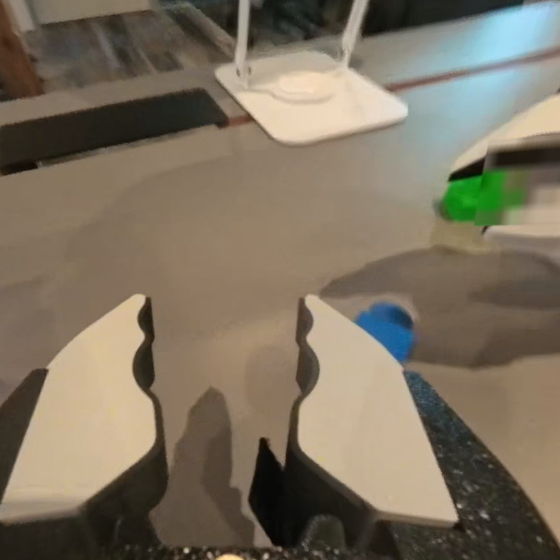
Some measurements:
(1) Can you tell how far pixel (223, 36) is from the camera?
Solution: Around 2.829 meters
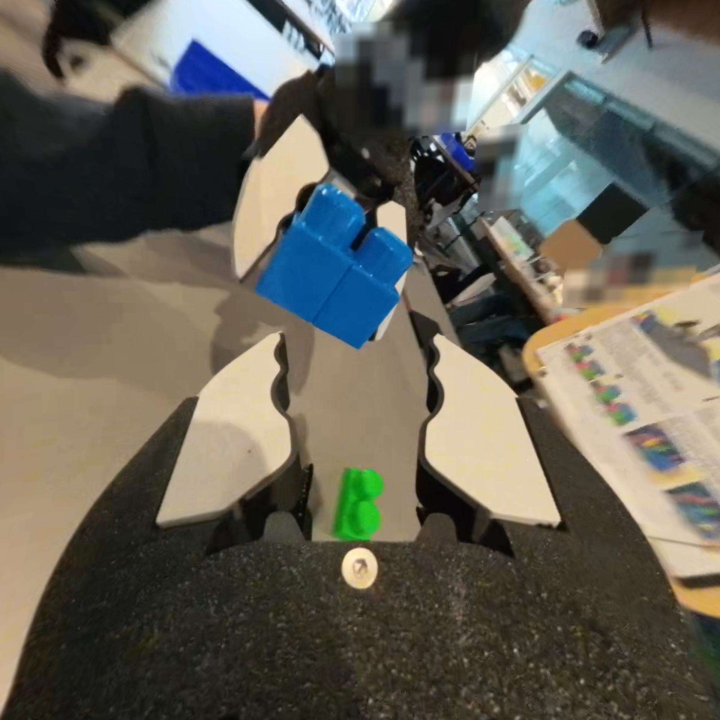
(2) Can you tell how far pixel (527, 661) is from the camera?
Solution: Around 0.039 meters
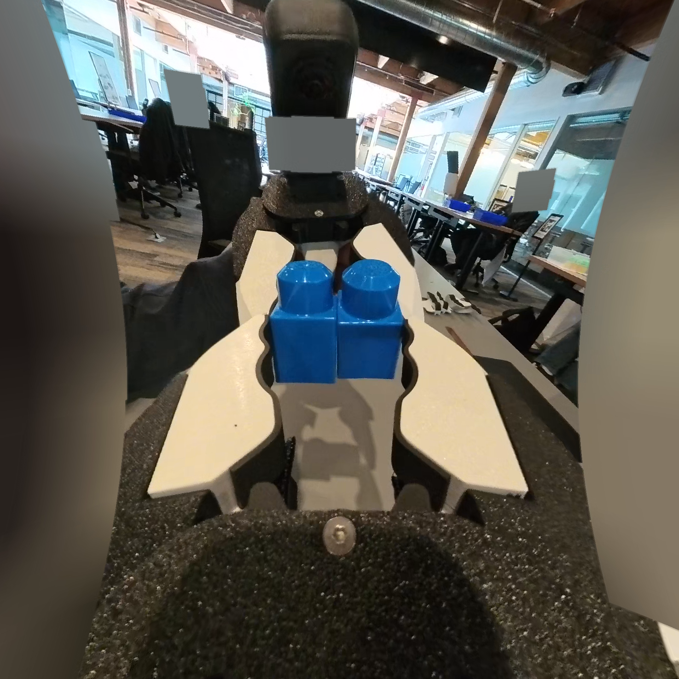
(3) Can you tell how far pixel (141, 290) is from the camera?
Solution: Around 0.297 meters
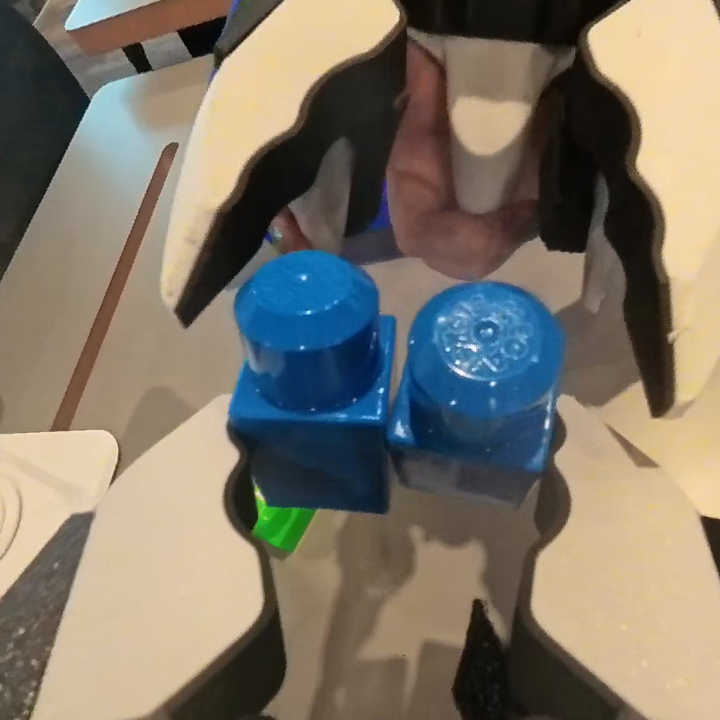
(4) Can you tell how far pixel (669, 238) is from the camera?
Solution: Around 0.091 meters
